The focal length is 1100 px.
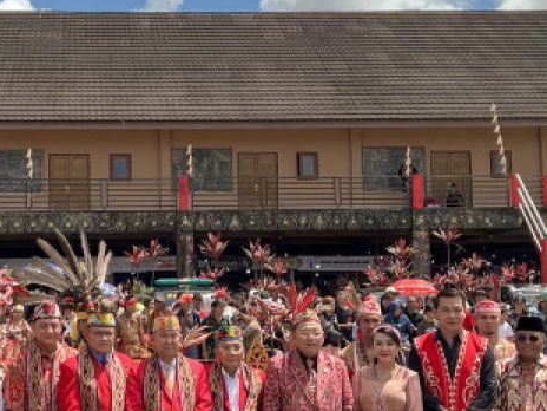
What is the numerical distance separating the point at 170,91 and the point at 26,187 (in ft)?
14.2

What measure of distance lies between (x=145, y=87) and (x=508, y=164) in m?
9.13

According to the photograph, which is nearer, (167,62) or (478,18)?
(167,62)

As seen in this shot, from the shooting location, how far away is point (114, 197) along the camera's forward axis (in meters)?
25.7

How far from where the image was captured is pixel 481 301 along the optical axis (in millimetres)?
7403

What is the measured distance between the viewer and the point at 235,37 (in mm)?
30936

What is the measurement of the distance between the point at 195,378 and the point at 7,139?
19882mm

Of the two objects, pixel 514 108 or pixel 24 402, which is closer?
pixel 24 402

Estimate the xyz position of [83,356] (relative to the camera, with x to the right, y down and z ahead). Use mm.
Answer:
(-1181, 934, 6735)

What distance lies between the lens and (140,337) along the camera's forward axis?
8493 mm

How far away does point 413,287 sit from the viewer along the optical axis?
17664 mm

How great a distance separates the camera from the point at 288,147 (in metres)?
26.8

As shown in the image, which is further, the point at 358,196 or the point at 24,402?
the point at 358,196

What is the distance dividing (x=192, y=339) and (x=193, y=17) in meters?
24.9

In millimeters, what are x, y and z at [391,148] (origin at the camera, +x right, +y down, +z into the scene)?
(2858, -1399, 27243)

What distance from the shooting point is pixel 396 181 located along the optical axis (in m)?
26.9

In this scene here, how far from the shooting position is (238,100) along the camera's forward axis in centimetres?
2651

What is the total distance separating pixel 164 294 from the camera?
17.6 m

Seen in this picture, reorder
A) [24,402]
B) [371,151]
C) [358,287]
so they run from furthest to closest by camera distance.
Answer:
[371,151], [358,287], [24,402]

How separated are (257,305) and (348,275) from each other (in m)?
12.5

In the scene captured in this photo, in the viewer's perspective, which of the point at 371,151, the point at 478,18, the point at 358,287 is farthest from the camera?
the point at 478,18

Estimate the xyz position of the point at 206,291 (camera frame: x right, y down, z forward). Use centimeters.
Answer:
(-117, 149, 1917)

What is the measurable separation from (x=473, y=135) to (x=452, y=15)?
297 inches
